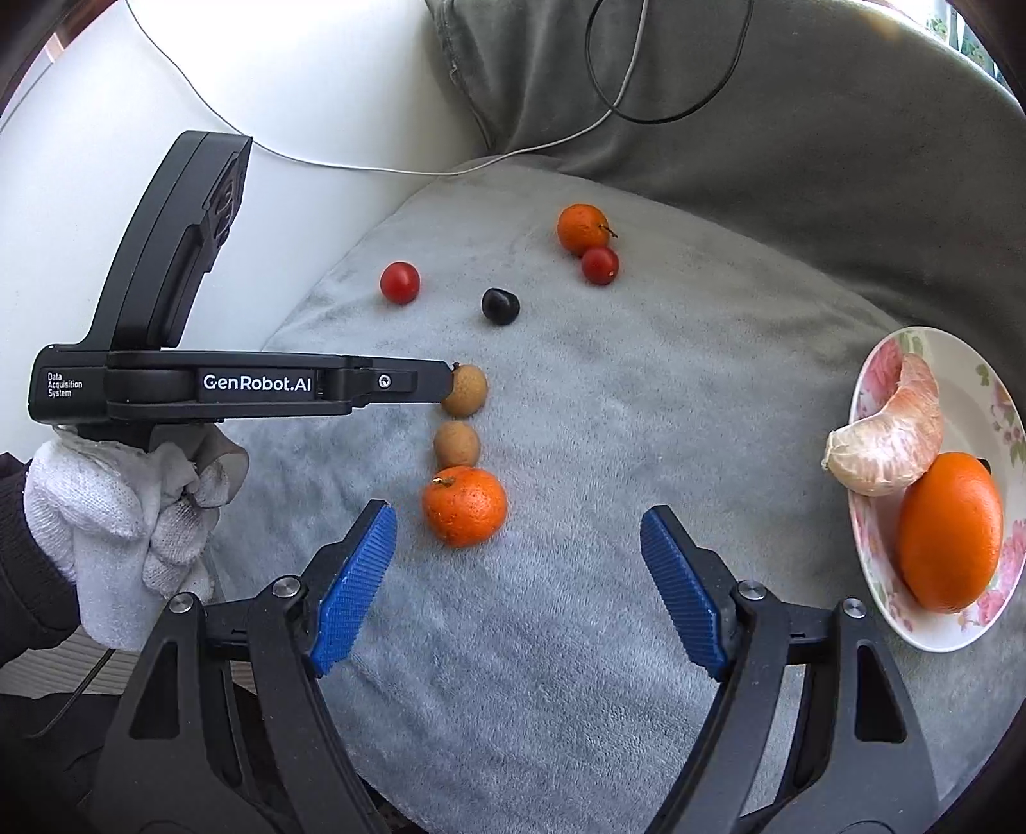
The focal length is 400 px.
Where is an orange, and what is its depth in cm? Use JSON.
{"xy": [465, 499], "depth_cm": 17.0}
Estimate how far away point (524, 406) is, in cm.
21.9
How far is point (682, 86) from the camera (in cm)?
19.1
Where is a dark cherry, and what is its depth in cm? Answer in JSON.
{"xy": [500, 305], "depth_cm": 23.9}
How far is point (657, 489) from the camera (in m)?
0.178
